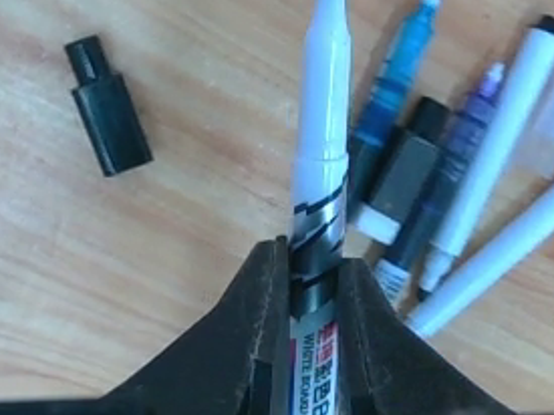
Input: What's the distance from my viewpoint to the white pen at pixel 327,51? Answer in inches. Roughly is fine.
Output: About 5 inches.
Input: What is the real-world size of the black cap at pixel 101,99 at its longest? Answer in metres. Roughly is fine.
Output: 0.03 metres end to end.
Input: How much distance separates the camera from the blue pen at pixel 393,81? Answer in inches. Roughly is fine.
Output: Roughly 8 inches from the viewpoint.
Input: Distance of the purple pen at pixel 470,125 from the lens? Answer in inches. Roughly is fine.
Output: That's 8 inches.
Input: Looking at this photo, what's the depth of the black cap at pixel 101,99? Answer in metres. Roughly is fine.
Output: The black cap at pixel 101,99 sits about 0.19 metres away.
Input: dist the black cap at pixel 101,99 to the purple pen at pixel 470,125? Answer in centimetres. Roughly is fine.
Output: approx 10 centimetres
